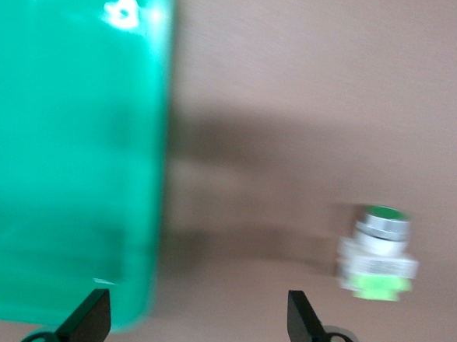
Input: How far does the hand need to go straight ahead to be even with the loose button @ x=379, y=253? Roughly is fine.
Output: Approximately 5 cm.
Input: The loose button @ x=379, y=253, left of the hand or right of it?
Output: Right.
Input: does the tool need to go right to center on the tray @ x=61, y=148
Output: Nope.
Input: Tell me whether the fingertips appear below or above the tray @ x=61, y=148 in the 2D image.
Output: Below.
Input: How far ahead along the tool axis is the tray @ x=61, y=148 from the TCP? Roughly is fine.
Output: Approximately 5 cm.
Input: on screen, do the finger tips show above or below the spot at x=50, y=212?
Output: Below.
